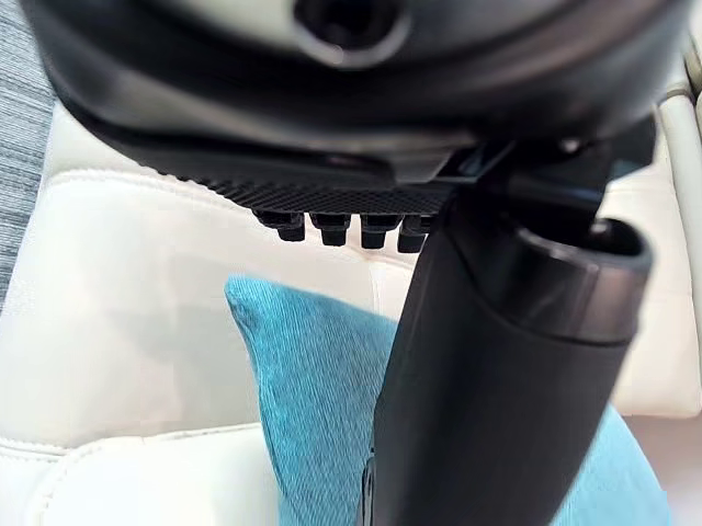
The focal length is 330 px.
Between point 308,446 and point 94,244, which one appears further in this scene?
point 94,244

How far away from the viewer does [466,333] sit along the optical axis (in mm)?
53

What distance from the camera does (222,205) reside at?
0.855 ft

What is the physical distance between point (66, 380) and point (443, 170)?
25.9cm

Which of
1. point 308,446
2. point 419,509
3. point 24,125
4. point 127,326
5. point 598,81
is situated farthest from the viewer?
point 24,125

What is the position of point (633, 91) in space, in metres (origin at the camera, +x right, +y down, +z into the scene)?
(0.039, -0.028, 0.047)

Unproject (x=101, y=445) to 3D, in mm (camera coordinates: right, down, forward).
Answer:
(-157, 98, 194)

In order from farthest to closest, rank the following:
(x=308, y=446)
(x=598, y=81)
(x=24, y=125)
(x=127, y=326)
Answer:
(x=24, y=125) > (x=127, y=326) > (x=308, y=446) > (x=598, y=81)

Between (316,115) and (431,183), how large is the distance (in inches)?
0.95

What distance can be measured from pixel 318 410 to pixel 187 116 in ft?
0.49

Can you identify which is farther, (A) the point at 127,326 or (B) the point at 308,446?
(A) the point at 127,326

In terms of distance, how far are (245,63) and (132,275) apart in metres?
0.23

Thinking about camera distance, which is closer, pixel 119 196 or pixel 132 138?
pixel 132 138

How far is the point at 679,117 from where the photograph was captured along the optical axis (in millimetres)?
639

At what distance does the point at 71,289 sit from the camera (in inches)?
8.55

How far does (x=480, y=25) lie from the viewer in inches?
1.51

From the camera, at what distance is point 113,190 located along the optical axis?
23.7 cm

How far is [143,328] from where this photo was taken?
218 millimetres

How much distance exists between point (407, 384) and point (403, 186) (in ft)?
0.13

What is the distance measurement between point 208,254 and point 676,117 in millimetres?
899

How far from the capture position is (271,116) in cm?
4.7

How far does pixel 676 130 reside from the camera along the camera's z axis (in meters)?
0.63

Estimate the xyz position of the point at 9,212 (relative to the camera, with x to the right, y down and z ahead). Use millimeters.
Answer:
(-517, -103, 465)
